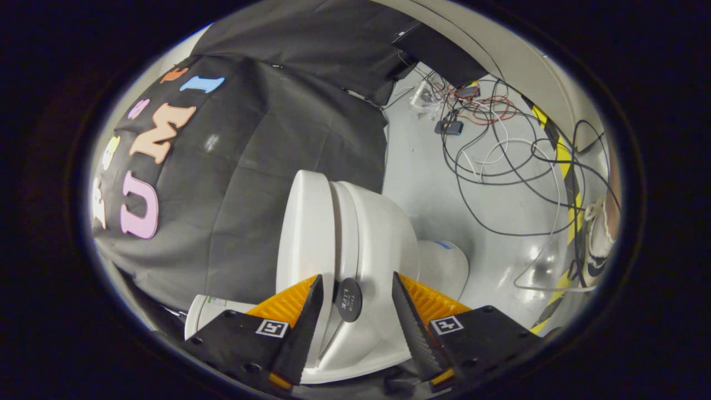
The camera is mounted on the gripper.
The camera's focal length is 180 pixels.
Q: nearer the camera? the spot at (x=230, y=166) or the smooth white plastic toilet lid at (x=303, y=222)
A: The smooth white plastic toilet lid at (x=303, y=222)
Q: how far away is the black cloth wall at (x=250, y=166) from the camera in this shot
A: About 581mm
Q: Say which is nearer to the lens: the spot at (x=505, y=175) or the shiny grey floor at (x=422, y=184).
A: The spot at (x=505, y=175)
Q: Find the distance between the spot at (x=397, y=143) and the camera.
A: About 771mm
Q: Please tell me the depth of the spot at (x=440, y=191) as seen from the camera.
A: About 508mm
